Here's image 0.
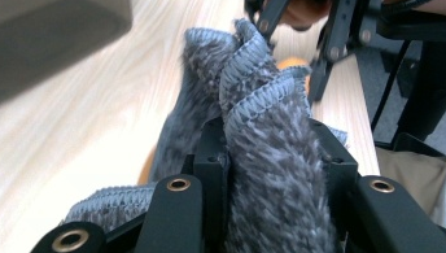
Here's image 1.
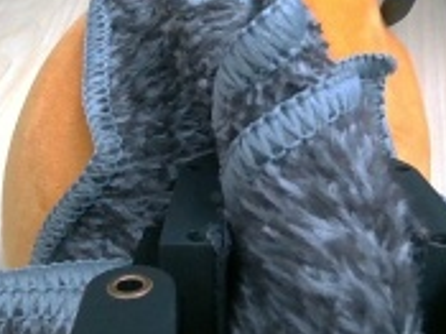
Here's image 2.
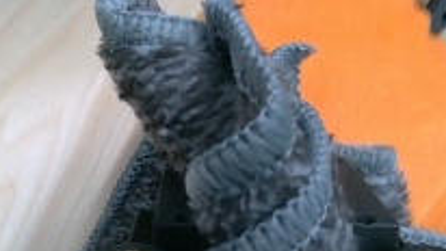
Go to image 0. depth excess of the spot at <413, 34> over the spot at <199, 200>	23.8 cm
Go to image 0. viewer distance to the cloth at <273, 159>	7.3 cm
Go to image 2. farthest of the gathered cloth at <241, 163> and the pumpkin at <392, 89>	The pumpkin
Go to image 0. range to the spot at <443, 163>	35.7 cm
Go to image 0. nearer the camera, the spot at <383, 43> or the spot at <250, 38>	The spot at <250, 38>
